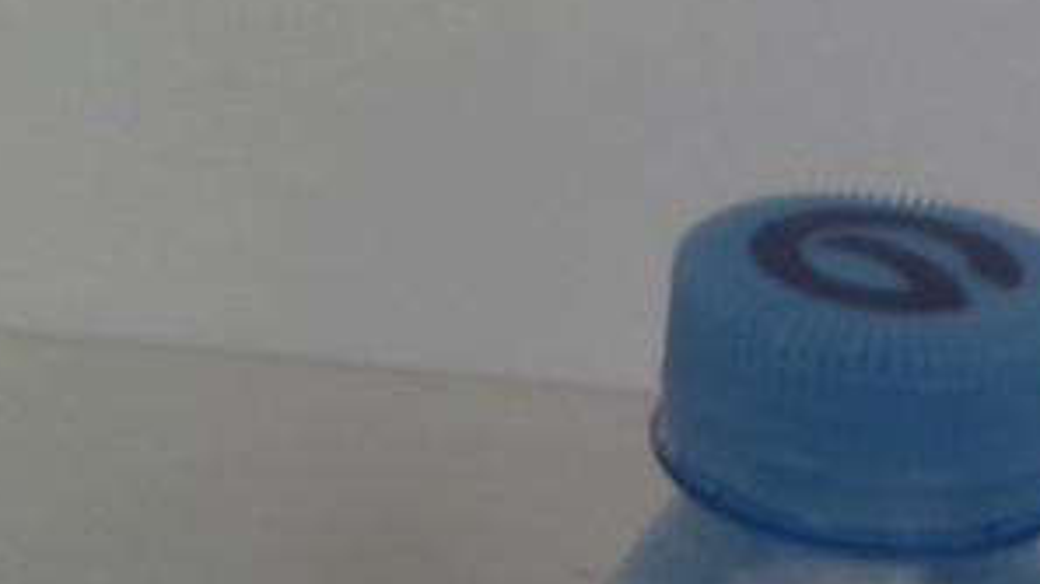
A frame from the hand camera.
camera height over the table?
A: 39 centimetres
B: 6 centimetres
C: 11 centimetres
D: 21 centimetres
D
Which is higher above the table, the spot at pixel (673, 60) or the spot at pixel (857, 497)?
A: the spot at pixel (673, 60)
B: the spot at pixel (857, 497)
A
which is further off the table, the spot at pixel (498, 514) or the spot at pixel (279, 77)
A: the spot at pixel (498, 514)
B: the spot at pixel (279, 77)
B
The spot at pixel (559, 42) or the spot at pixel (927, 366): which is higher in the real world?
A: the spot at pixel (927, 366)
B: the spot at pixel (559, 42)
B
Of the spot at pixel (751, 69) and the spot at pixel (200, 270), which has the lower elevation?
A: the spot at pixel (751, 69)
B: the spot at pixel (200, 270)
B
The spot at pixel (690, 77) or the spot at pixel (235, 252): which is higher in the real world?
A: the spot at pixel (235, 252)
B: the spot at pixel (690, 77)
B
